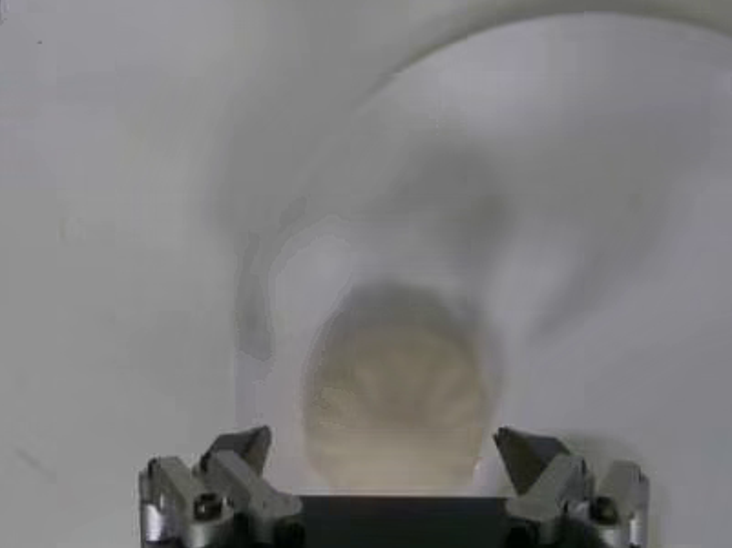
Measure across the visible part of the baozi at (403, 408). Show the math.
Actual span: about 8.5 cm
Opposite edges: (303, 408), (488, 408)
Apparent span = 488 - 303 = 185 px
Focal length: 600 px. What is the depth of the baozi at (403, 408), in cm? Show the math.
Distance from the camera = focal length * actual span / apparent span = 600 * 8.5 / 185 = 27.6 cm
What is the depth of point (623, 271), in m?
0.28
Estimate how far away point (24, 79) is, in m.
0.28
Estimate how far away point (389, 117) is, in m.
0.26
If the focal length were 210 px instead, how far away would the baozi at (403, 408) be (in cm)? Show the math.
Distance from the camera = focal length * actual span / apparent span = 210 * 8.5 / 185 = 9.6 cm
